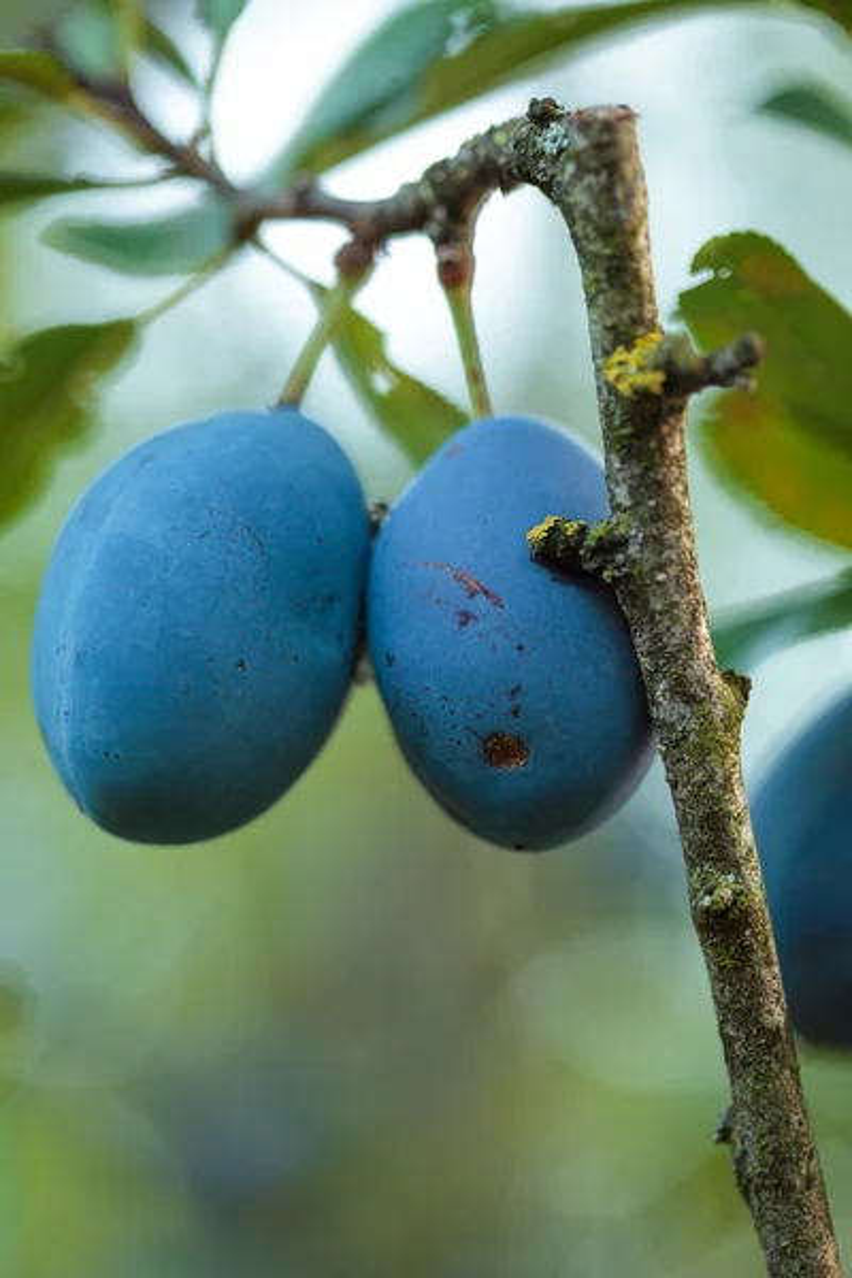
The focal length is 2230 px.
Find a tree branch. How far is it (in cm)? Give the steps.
Location: (640, 578)
Opposite edges: (478, 143), (836, 1276)
Span in the image = √((836 - 478)² + (1276 - 143)²) = 1188 px
Actual span ≈ 10.1 cm
Depth = focal length · actual span / span in the image = 2230 · 10.1 / 1188 = 19.0 cm
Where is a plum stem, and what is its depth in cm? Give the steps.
Location: (324, 331)
Opposite edges: (284, 405), (371, 258)
Span in the image = √((371 - 284)² + (405 - 258)²) = 171 px
Actual span ≈ 1.9 cm
Depth = focal length · actual span / span in the image = 2230 · 1.9 / 171 = 24.8 cm
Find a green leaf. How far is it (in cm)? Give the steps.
Location: (150, 239)
Opposite edges: (50, 246), (233, 233)
Span in the image = √((233 - 50)² + (246 - 233)²) = 183 px
Actual span ≈ 2.1 cm
Depth = focal length · actual span / span in the image = 2230 · 2.1 / 183 = 25.6 cm
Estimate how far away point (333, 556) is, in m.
0.226
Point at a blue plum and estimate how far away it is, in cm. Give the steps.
Location: (203, 623)
Opposite edges: (122, 836), (280, 410)
Span in the image = √((280 - 122)² + (836 - 410)²) = 454 px
Actual span ≈ 4.5 cm
Depth = focal length · actual span / span in the image = 2230 · 4.5 / 454 = 22.1 cm
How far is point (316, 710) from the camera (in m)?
0.223
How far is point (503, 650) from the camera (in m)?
0.210
